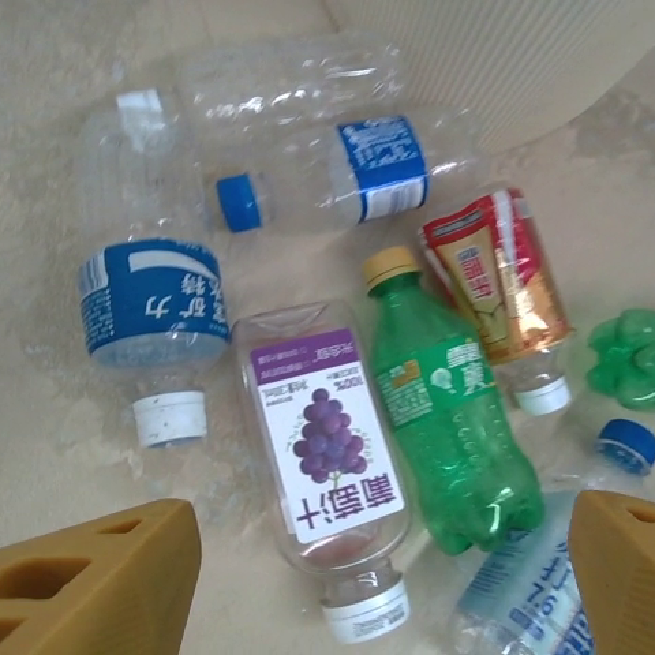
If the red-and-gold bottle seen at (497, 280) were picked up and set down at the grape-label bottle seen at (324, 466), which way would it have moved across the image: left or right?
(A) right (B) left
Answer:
B
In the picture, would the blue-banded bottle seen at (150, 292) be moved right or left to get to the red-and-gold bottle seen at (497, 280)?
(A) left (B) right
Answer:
B
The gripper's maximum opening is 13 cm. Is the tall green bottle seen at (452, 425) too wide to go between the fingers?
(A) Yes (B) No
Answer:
B
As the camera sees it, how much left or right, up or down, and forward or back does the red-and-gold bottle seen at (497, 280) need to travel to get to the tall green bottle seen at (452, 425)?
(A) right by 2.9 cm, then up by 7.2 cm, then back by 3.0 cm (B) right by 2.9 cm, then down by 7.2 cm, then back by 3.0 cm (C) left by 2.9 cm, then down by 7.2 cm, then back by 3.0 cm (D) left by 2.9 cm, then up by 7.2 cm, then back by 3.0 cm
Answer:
C
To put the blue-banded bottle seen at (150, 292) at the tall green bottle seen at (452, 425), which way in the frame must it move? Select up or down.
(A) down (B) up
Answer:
A
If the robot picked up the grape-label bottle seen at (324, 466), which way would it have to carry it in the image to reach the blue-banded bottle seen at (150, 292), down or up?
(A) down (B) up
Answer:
B
